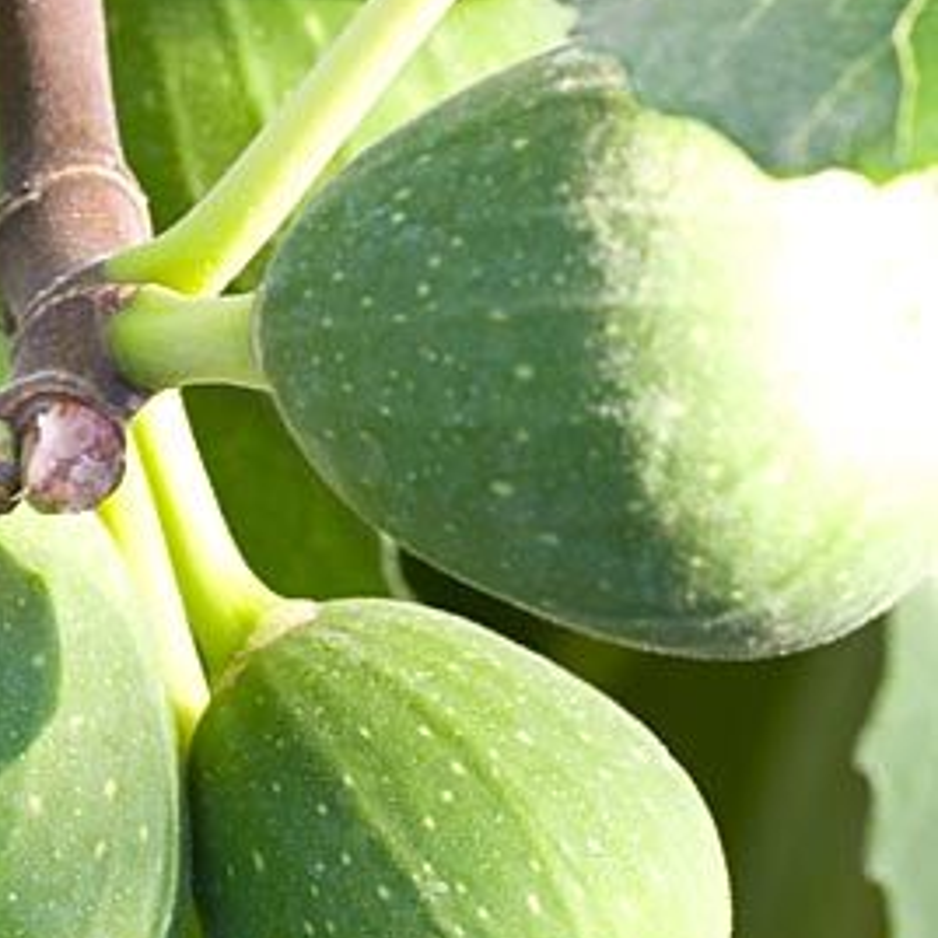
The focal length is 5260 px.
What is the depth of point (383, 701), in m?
0.390
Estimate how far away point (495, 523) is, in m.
0.357
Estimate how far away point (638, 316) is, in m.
0.351
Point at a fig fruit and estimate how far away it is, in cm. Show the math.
Position in the image: (617, 365)
Opposite edges: (288, 232), (932, 491)
Apparent span = sqrt((932 - 288)^2 + (491 - 232)^2) = 694 px
True span: about 4.7 cm
Depth = focal length * true span / apparent span = 5260 * 4.7 / 694 = 35.6 cm
